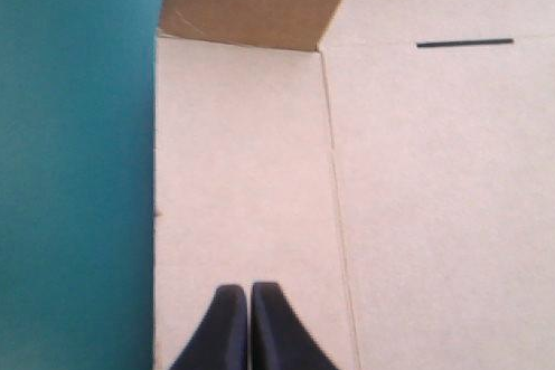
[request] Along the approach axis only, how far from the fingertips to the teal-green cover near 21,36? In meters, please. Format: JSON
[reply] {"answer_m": 0.247}
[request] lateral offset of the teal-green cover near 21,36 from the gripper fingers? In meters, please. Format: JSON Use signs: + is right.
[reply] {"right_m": -0.133}
